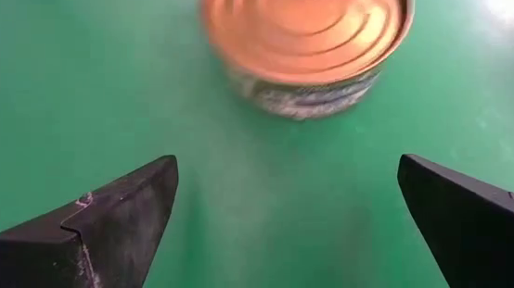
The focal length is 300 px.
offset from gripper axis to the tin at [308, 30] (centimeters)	0.5 to the right / 4.8 up
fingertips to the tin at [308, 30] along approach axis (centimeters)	2.5
